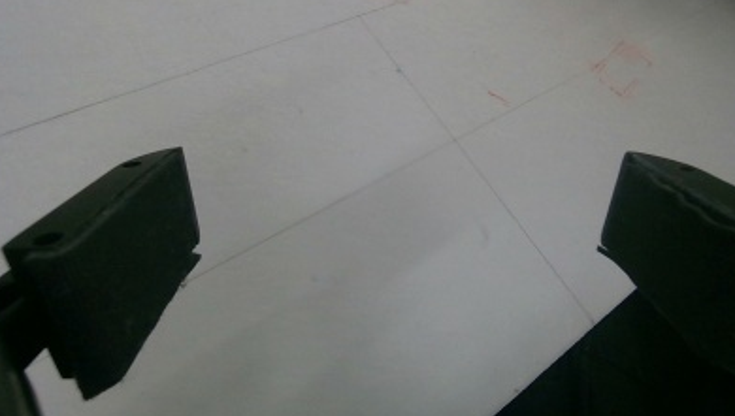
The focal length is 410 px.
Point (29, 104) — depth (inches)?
About 7 in.

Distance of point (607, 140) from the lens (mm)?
It's 225 mm away.

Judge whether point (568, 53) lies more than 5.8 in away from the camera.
yes

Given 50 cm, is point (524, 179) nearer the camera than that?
yes

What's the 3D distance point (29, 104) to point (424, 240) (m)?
They're about 0.18 m apart.

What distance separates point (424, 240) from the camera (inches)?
About 7 in from the camera.

